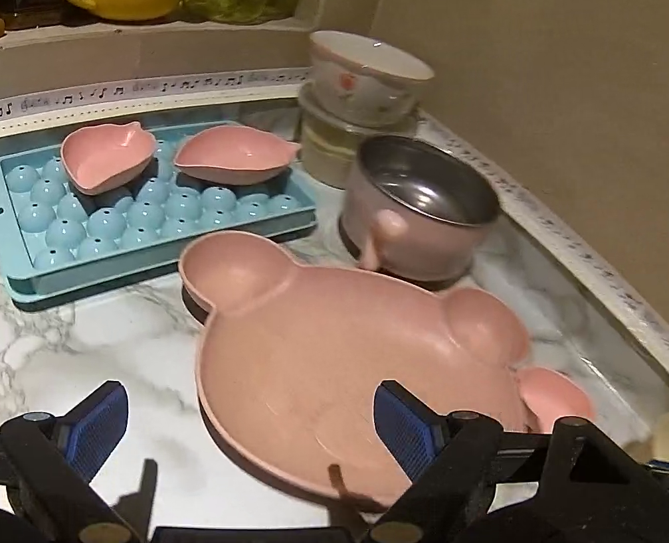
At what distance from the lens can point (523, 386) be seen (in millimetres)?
327

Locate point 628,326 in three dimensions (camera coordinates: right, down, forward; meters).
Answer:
(0.245, 0.045, 0.358)

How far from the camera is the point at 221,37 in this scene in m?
0.398

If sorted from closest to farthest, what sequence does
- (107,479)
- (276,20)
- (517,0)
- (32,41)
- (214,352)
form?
1. (107,479)
2. (214,352)
3. (32,41)
4. (517,0)
5. (276,20)

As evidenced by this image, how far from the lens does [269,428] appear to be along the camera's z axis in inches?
10.10

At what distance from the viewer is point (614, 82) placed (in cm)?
33.2

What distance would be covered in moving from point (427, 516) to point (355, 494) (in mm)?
192

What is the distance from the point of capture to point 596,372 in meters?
0.386

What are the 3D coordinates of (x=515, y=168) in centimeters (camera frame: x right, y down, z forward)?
(16.8, -9.3, 42.9)

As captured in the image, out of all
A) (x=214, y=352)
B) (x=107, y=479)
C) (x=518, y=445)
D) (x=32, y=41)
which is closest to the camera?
(x=518, y=445)

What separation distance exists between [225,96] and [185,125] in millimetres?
49

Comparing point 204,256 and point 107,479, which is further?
point 204,256

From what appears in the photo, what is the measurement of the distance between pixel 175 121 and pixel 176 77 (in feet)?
0.128

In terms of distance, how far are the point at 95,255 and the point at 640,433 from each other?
44.0 centimetres

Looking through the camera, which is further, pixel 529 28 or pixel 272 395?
pixel 529 28

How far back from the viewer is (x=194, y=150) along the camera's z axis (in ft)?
1.189

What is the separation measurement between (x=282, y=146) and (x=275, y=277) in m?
0.130

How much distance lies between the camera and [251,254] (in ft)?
1.065

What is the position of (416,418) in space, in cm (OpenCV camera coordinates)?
(2.0, 3.5, 11.5)

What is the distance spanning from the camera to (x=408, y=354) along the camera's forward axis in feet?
1.089

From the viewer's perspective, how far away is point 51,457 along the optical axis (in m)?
0.073

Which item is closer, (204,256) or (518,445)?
(518,445)
